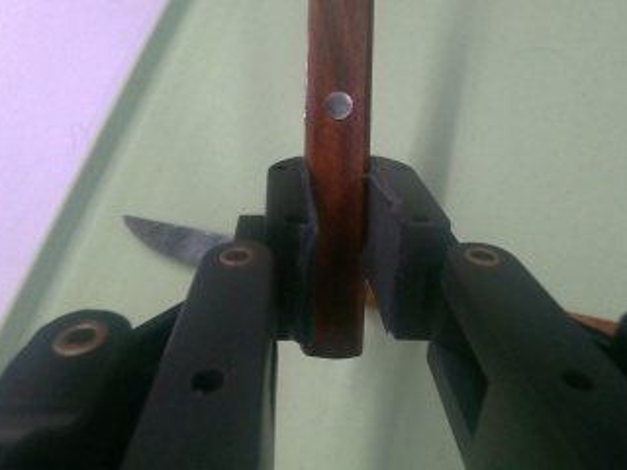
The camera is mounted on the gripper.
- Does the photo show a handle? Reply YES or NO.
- YES.
